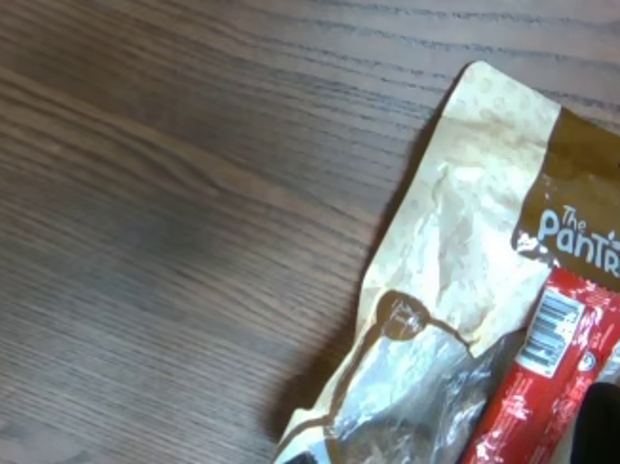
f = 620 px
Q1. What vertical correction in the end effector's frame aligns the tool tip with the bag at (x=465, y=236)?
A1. 5.0 centimeters down

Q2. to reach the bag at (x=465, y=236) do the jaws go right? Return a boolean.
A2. true

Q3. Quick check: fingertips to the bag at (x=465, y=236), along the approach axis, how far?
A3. about 14.5 centimeters

